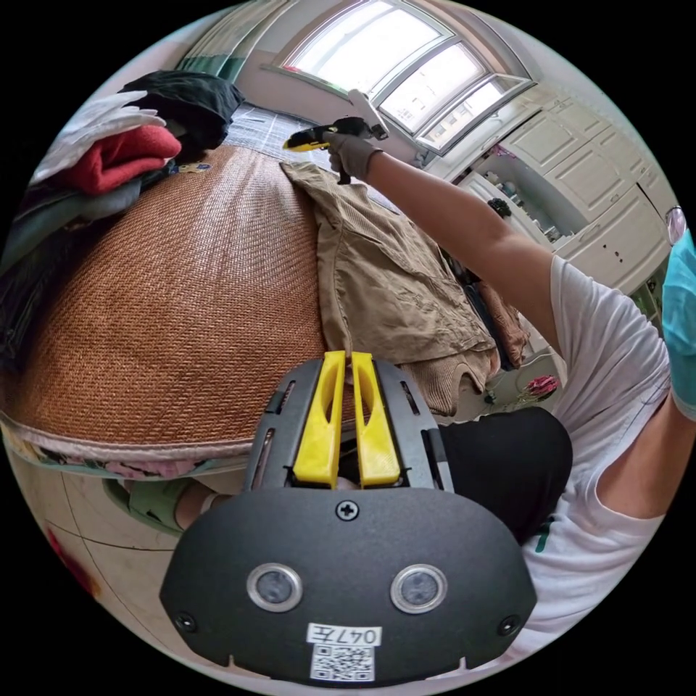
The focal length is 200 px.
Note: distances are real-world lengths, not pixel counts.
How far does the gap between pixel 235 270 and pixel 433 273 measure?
1001 mm

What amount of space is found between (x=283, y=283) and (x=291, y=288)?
20 millimetres

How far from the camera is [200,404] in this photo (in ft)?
0.760

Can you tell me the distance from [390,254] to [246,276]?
557 mm

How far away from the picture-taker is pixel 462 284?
53.97 inches

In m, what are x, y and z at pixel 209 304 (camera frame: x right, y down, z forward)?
(-0.229, -0.081, 0.280)

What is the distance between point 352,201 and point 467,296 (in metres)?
1.020

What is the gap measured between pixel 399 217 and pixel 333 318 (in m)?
1.322

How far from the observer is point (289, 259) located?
437 mm

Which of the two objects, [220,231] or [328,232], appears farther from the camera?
[328,232]

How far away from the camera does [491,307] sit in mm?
1177

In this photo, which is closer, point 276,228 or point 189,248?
point 189,248

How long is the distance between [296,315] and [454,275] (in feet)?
4.800

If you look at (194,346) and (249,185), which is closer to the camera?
(194,346)

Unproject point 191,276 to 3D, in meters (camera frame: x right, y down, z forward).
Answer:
(-0.271, -0.131, 0.270)

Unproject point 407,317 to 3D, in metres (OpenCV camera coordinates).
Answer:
(0.161, -0.102, 0.563)

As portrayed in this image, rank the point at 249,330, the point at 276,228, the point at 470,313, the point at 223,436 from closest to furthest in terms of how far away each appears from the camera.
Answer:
the point at 223,436, the point at 249,330, the point at 276,228, the point at 470,313

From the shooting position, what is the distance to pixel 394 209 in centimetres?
128.6

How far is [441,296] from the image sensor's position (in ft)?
2.834

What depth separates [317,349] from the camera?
37.4cm

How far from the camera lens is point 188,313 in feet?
0.821

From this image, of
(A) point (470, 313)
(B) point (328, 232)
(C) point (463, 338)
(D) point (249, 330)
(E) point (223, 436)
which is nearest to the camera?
(E) point (223, 436)

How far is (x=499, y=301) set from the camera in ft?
3.915
